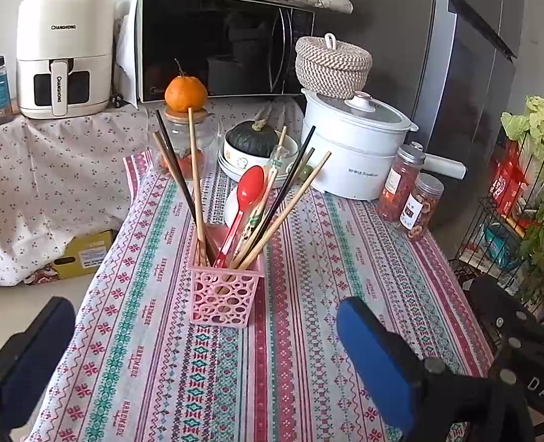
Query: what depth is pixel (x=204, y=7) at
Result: approximately 53.2cm
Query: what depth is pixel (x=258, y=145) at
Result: approximately 56.8cm
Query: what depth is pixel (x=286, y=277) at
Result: approximately 43.9cm
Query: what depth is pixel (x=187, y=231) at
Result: approximately 47.1cm
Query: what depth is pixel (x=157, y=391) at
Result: approximately 26.8cm
